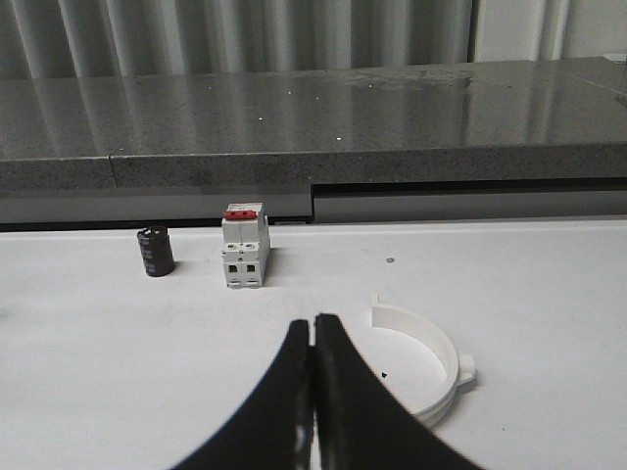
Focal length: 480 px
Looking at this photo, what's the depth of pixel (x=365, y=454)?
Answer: 6.3 cm
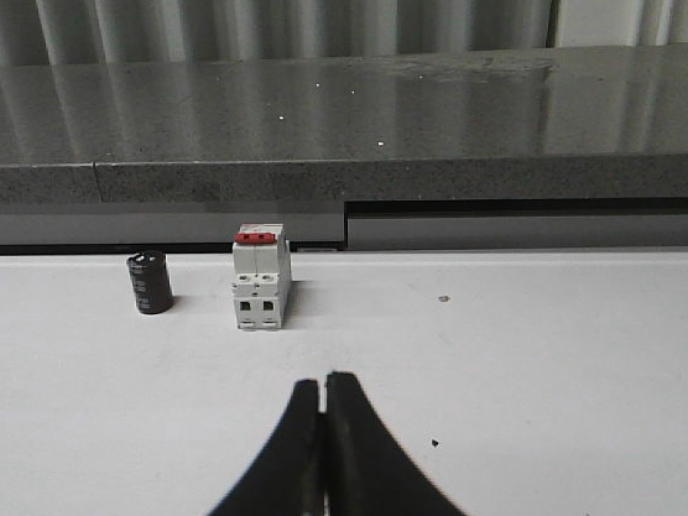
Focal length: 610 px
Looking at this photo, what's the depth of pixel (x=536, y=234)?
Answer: 58.3 cm
